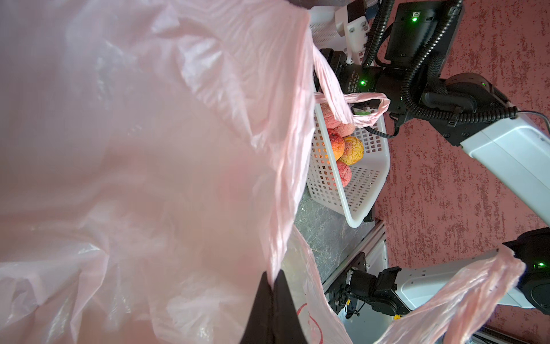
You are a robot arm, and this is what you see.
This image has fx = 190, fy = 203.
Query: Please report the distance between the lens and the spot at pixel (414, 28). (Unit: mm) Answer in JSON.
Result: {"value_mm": 217}
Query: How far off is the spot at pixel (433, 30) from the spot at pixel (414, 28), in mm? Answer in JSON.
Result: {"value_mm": 19}
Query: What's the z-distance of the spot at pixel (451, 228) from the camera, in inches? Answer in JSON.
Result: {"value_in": 24}
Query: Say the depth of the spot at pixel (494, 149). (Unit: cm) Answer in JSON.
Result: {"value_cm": 22}
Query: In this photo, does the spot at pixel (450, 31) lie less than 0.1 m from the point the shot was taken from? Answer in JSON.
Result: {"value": false}
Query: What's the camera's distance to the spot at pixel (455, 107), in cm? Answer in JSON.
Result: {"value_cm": 22}
